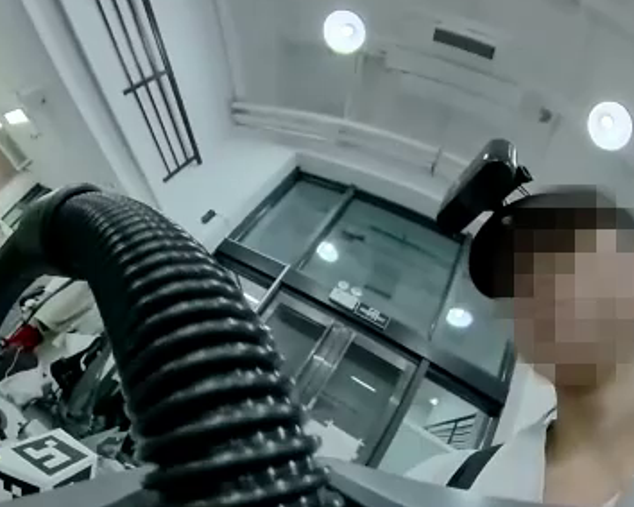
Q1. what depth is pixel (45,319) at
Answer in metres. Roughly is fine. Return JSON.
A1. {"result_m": 1.71}

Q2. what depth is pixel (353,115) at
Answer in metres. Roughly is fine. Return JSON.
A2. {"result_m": 4.16}

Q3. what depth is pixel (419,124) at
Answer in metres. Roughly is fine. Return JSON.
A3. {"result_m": 3.81}

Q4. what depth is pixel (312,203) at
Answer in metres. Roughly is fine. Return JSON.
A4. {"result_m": 4.17}

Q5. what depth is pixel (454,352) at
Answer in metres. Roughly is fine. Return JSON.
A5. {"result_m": 2.77}

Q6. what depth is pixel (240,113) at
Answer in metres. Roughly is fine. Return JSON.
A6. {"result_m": 4.50}

